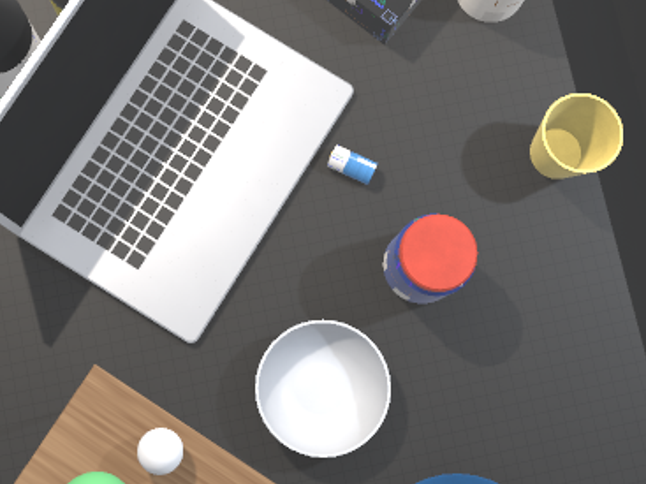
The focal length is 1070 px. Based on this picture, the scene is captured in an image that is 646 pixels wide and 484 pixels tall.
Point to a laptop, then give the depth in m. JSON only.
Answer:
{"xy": [150, 134], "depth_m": 1.167}

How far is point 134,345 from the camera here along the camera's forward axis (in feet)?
3.760

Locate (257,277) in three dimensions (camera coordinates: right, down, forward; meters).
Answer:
(-0.071, 0.038, 1.166)

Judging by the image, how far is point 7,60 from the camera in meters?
1.002

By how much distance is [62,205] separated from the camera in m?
1.148

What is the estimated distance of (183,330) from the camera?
114.0cm

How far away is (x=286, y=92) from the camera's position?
3.887 ft

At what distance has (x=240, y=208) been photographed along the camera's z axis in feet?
3.815

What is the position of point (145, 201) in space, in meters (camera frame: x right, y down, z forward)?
(-0.193, -0.044, 1.155)

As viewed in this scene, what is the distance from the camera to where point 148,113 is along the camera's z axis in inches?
46.07

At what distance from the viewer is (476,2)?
3.875 ft
